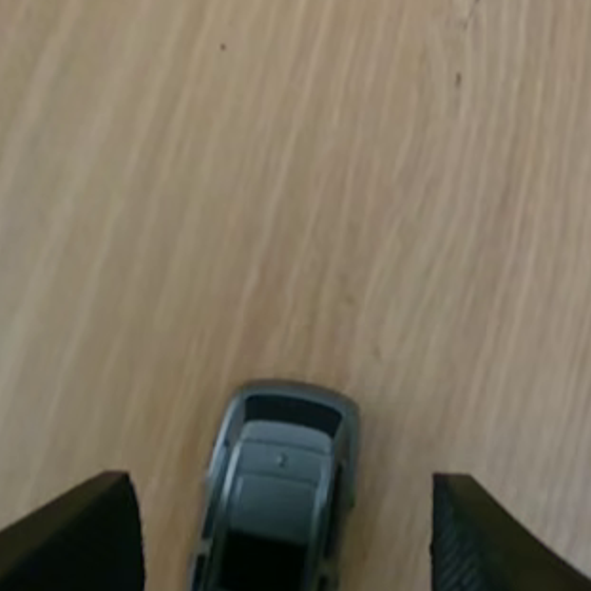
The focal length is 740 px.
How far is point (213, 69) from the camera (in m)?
0.160
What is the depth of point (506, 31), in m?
0.171
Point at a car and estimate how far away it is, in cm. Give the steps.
Location: (282, 466)
Edges: (195, 555), (337, 581)
Span in the image = sqrt((337 - 195)**2 + (581 - 555)**2) = 144 px
Physical span ~ 2.5 cm
Depth = focal length * physical span / span in the image = 740 * 2.5 / 144 = 12.8 cm
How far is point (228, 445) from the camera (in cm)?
13.0
